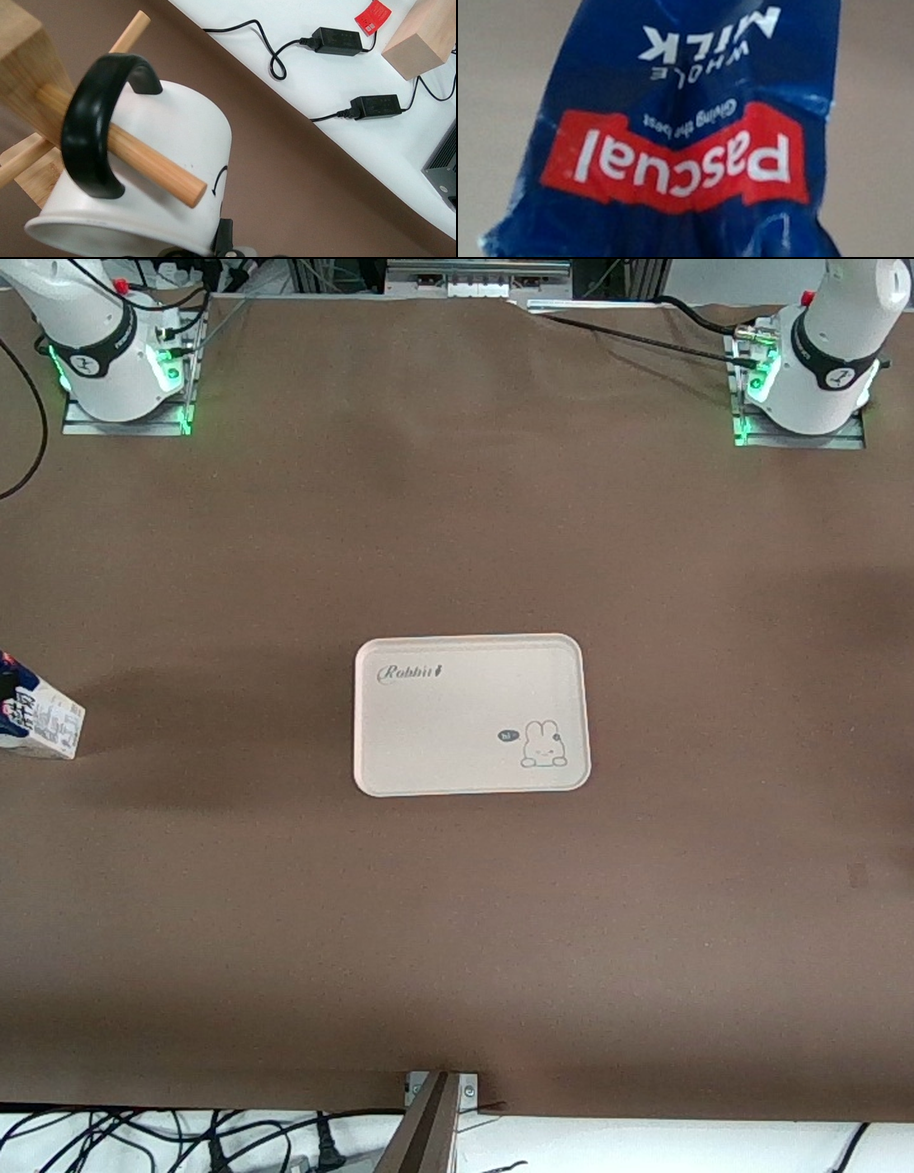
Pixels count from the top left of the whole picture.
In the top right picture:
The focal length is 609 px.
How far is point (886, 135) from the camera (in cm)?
33.3
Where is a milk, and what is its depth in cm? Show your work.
Position in the image: (714, 99)
Opposite edges: (534, 130), (826, 136)
Size in pixels = √((826 - 534)² + (136 - 130)²) = 292 px
True size ≈ 5.5 cm
Distance = focal length × true size / size in pixels = 609 × 5.5 / 292 = 11.5 cm
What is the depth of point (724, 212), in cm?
10.5
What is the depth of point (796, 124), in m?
0.114
